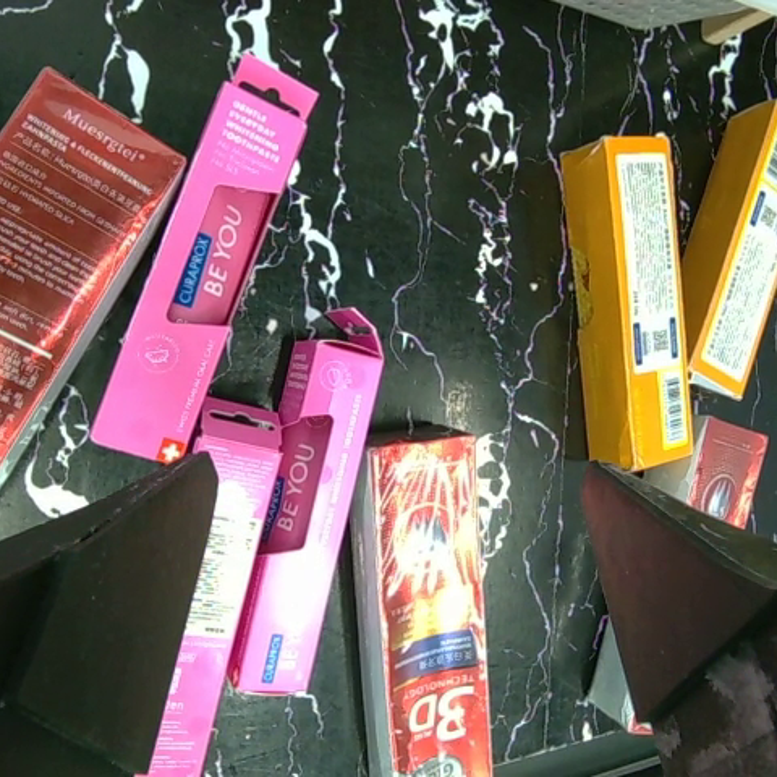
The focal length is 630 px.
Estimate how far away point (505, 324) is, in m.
0.36
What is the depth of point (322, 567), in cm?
28.5
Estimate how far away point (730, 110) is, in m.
0.43
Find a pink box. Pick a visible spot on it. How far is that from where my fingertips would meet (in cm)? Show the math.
Where the fingertips would meet: at (402, 476), depth ≈ 14.9 cm
Pink box: at (331, 389), depth ≈ 28.0 cm
Forward = object depth - fingertip depth = 28.0 - 14.9 = 13.1 cm
Right of the fingertips ≈ -3.3 cm
Down from the fingertips ≈ -2.2 cm
Straight-line distance = √(forward² + right² + down²) = √(13.1² + (-3.3)² + (-2.2)²) = 13.7 cm
